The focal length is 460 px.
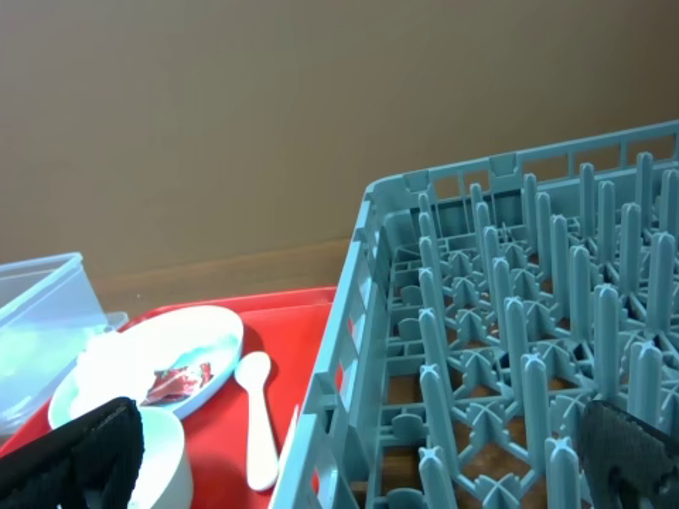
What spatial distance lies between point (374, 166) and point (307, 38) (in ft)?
0.579

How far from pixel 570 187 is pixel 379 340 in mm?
281

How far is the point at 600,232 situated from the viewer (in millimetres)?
414

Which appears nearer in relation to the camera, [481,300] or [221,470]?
[221,470]

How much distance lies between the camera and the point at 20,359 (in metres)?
0.470

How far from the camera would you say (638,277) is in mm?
366

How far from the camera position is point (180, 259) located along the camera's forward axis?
2.397ft

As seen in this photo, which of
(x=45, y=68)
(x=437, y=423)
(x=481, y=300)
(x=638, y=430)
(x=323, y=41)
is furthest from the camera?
(x=45, y=68)

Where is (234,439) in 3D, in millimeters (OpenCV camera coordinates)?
(-81, 144, 361)

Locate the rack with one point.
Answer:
(593,354)

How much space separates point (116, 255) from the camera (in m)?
0.747

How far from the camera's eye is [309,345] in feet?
1.461

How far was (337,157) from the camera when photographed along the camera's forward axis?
0.617m

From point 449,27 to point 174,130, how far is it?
1.251 feet

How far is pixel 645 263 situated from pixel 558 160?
0.516ft

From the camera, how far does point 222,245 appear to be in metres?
0.708

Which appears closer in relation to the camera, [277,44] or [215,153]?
[277,44]

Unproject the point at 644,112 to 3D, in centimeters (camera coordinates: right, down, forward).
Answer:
(36.8, -17.1, 53.1)
